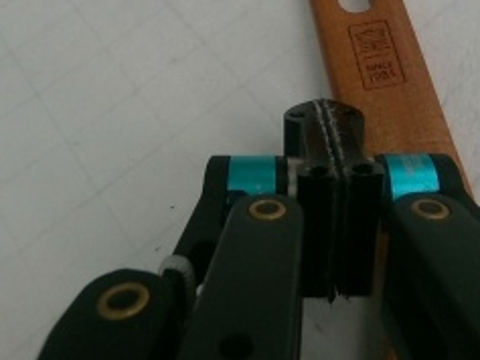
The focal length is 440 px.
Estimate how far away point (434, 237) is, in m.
0.062
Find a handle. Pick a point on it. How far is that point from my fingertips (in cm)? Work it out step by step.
Where the fingertips would meet: at (310, 148), depth ~ 11.2 cm
Handle: at (373, 41), depth ~ 11.5 cm
Forward = object depth - fingertip depth = 11.5 - 11.2 = 0.3 cm
Right of the fingertips ~ 1.7 cm
Down from the fingertips ~ -2.8 cm
Straight-line distance = sqrt(forward**2 + right**2 + down**2) = sqrt(0.3**2 + 1.7**2 + (-2.8)**2) = 3.3 cm
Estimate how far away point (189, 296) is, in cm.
6.6
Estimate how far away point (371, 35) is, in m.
0.116
